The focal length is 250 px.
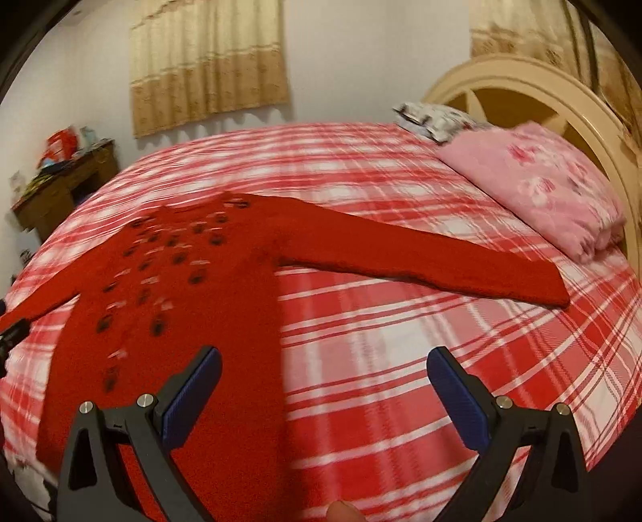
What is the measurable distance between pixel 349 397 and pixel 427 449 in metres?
0.08

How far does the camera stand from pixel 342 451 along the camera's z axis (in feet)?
0.48

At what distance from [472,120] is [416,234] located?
90.2 cm

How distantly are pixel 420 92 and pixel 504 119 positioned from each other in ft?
3.17

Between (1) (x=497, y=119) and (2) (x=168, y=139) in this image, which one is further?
(2) (x=168, y=139)

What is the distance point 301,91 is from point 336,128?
46.00 inches

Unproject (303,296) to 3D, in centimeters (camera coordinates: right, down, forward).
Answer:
(-2.3, 2.4, 26.8)

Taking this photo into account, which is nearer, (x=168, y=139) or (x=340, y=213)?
(x=340, y=213)

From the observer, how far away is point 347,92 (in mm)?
1767

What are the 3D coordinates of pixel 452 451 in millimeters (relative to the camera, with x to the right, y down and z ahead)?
(99, 138, 132)

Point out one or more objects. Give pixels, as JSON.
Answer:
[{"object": "pink pillow", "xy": [541, 188]}]

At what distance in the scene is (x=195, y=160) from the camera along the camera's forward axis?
72.5cm

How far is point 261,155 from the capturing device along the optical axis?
2.244 feet

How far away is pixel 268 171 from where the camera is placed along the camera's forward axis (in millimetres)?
563

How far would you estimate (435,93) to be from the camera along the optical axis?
118.5cm

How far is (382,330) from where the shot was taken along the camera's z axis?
0.23 meters

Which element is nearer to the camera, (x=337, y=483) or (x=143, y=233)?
(x=337, y=483)

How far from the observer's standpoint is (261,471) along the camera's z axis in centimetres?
12.4
